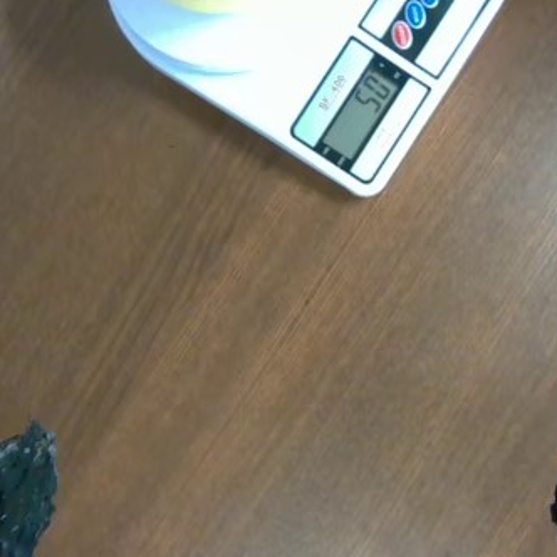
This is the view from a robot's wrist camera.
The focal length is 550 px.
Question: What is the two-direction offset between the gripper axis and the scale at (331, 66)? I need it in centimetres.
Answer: 1.0 cm to the right, then 4.4 cm up

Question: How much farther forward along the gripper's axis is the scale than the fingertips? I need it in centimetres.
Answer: 26.1 cm

